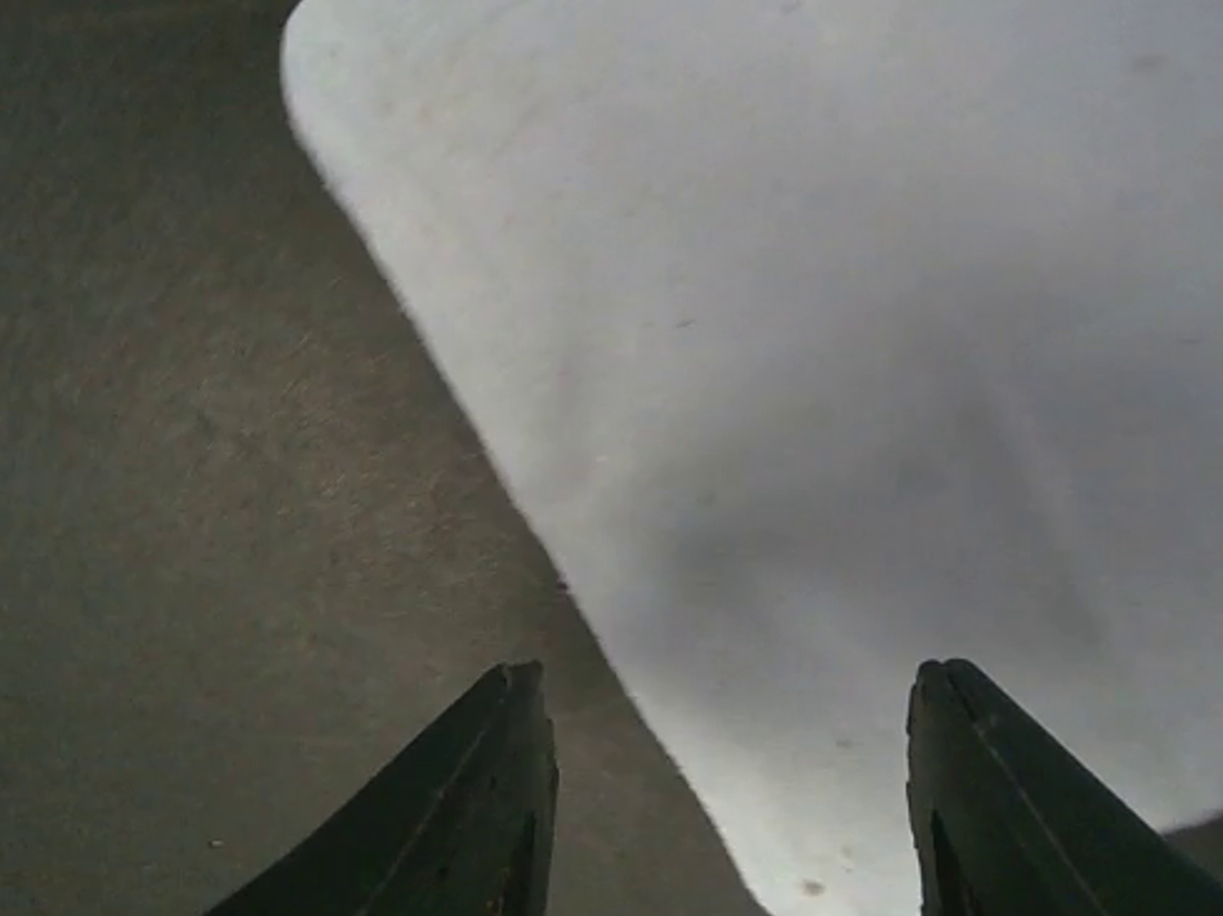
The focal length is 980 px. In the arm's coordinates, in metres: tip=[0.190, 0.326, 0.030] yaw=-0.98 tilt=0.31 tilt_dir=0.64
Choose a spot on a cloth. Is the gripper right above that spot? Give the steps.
Cloth: at (934, 205)
Where the gripper would land: (736, 620)
Gap right in the picture ≈ 0.023 m
Gap up in the picture ≈ 0.050 m
Picture right, in the arm's axes = (cos(yaw), sin(yaw)) = (cos(-0.98), sin(-0.98)) = (0.557, -0.830)
Picture up, in the arm's axes = (-sin(yaw), cos(yaw)) = (0.830, 0.557)
Move = gap right × picture right + gap up × picture up = 0.023 × (0.557, -0.830) + 0.050 × (0.830, 0.557) = (0.054, 0.009) m
Target = tip + move = (0.190, 0.326) + (0.054, 0.009) = (0.244, 0.335) m
Distance to move = √(0.054² + 0.009²) = 0.055 m
Lined up (within 0.02 m)? 0.055 ≥ 0.02, so no
